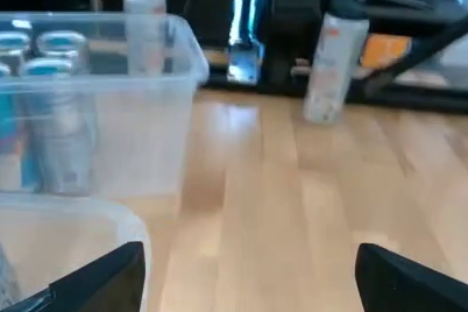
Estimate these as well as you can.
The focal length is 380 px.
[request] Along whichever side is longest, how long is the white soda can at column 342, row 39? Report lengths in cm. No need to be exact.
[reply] Roughly 15 cm at its longest.
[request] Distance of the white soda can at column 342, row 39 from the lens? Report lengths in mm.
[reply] That's 496 mm.
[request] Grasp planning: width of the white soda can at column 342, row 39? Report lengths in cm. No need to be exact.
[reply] Best guess: 6 cm.
